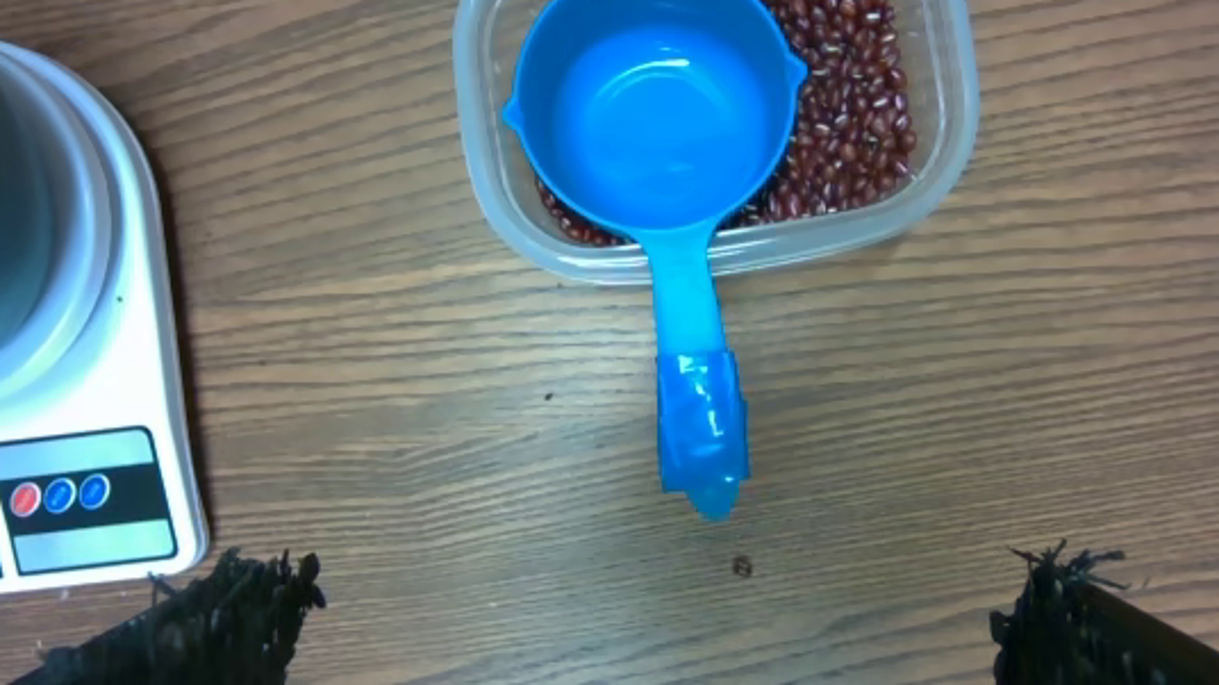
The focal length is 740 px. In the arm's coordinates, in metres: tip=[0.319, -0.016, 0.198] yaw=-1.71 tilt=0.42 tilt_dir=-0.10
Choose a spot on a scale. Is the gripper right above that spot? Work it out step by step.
Scale: pixel (67, 476)
Spot straight below the gripper: (667, 449)
Error right in the picture ≈ -0.239 m
Error up in the picture ≈ -0.025 m
Picture right, in the arm's axes = (cos(yaw), sin(yaw)) = (cos(-1.71), sin(-1.71)) = (-0.139, -0.990)
Picture up, in the arm's axes = (-sin(yaw), cos(yaw)) = (0.990, -0.139)
Move = error right × picture right + error up × picture up = -0.239 × (-0.139, -0.990) + (-0.025) × (0.990, -0.139) = (0.008, 0.240) m
Target = tip + move = (0.319, -0.016) + (0.008, 0.240) = (0.327, 0.224) m
Length of the move = √(0.008² + 0.240²) = 0.240 m
Lined up (within 0.02 m)? 0.240 ≥ 0.02, so no
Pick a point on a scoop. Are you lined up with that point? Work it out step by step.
Scoop: pixel (658, 73)
Spot straight below the gripper: (667, 449)
Error right in the picture ≈ -0.005 m
Error up in the picture ≈ 0.128 m
Picture right, in the arm's axes = (cos(yaw), sin(yaw)) = (cos(-1.71), sin(-1.71)) = (-0.139, -0.990)
Picture up, in the arm's axes = (-sin(yaw), cos(yaw)) = (0.990, -0.139)
Move = error right × picture right + error up × picture up = -0.005 × (-0.139, -0.990) + 0.128 × (0.990, -0.139) = (0.127, -0.013) m
Target = tip + move = (0.319, -0.016) + (0.127, -0.013) = (0.446, -0.029) m
Length of the move = √(0.127² + (-0.013)²) = 0.128 m
Lined up (within 0.02 m)? 0.128 ≥ 0.02, so no
